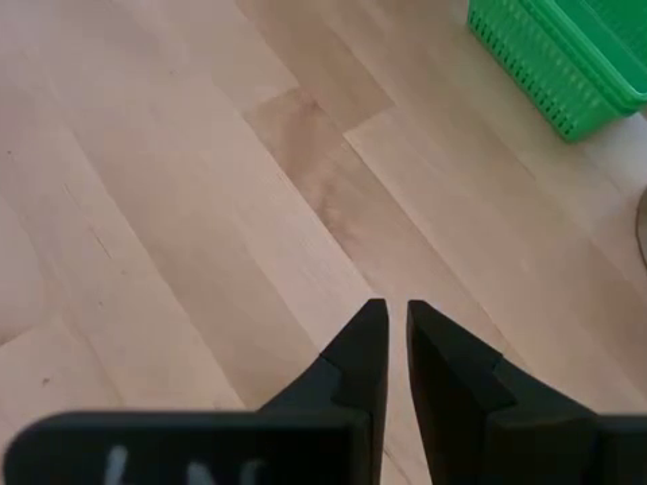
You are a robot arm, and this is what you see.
[INFO] range to pixel x=542, y=154: 29.3 centimetres
[INFO] estimated 3D distance, pixel x=337, y=221 to pixel x=121, y=438: 23.2 centimetres
[INFO] est. distance pixel x=155, y=368 to pixel x=227, y=375: 3.6 centimetres
[INFO] pixel x=121, y=438 z distance from camera: 3.6 centimetres
[INFO] pixel x=337, y=221 behind pixel x=155, y=368 (depth): 3.5 centimetres
[INFO] far object pixel x=604, y=408 vs pixel x=591, y=235: Pixel x=591, y=235
[INFO] depth reading for pixel x=227, y=375: 23.0 centimetres
